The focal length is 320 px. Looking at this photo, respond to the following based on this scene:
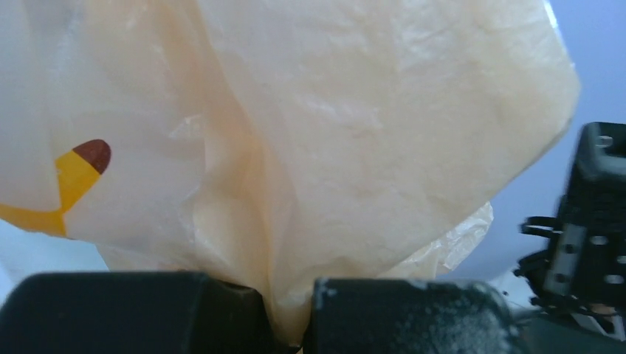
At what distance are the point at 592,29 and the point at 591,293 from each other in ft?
1.482

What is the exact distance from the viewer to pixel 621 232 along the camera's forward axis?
0.190m

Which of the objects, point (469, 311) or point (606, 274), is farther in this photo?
point (606, 274)

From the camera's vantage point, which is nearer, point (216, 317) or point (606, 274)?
point (216, 317)

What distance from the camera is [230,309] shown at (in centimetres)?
4.4

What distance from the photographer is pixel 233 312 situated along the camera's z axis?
4.6cm

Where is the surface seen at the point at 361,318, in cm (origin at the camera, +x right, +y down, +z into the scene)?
(0.5, 1.3, 3.1)

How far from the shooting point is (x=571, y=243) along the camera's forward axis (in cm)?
20.8

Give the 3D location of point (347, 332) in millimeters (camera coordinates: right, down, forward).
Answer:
(3, 14, 30)

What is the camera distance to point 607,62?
0.472m

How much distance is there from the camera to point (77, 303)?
0.104 feet

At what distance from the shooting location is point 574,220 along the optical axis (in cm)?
20.0

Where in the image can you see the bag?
[332, 133]

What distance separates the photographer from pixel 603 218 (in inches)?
7.48

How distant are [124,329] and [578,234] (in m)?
0.256

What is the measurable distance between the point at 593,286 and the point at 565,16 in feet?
1.501

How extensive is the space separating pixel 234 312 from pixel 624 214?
23.7cm

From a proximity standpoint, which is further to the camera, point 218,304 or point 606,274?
point 606,274
